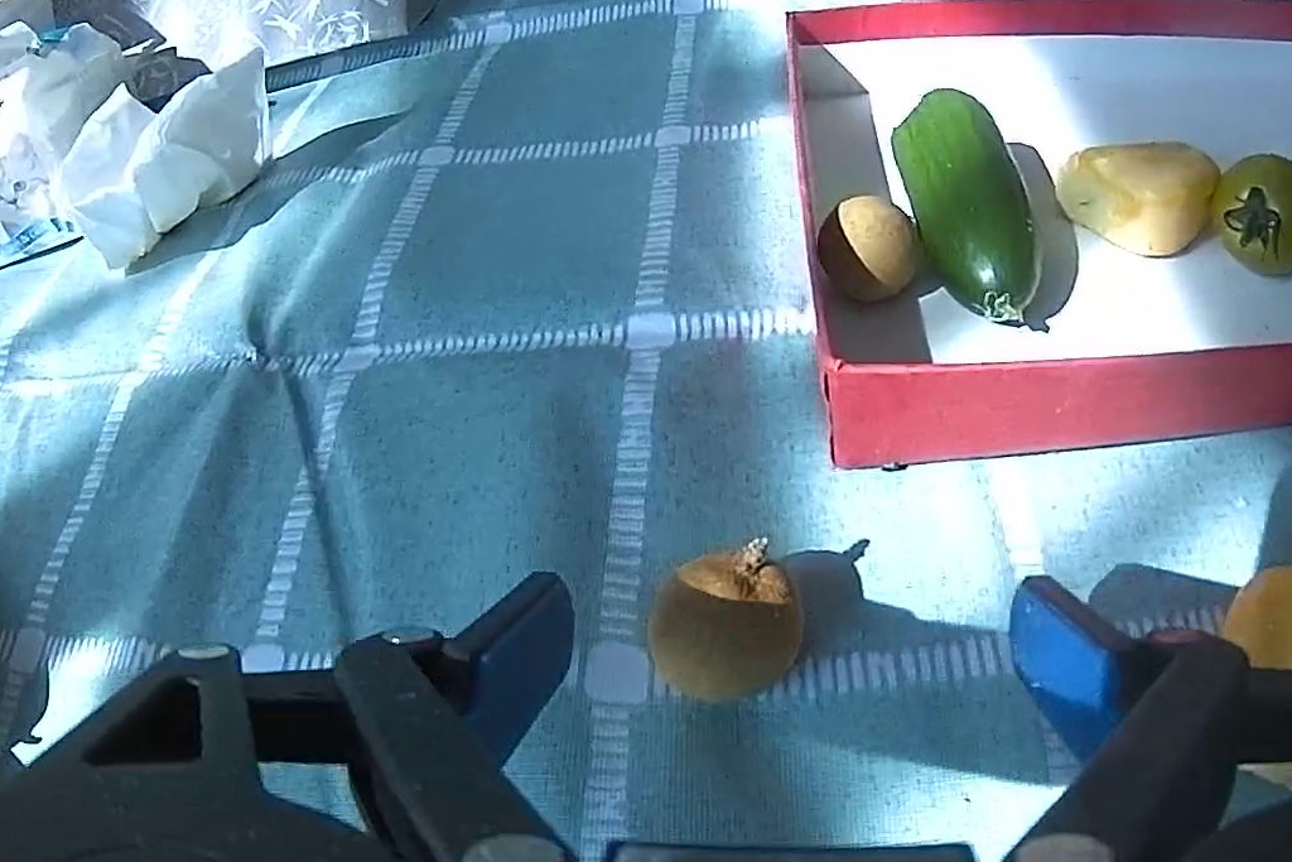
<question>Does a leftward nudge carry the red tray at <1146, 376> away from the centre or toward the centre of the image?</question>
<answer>Toward the centre.</answer>
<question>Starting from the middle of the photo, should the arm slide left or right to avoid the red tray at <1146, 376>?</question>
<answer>Left.</answer>
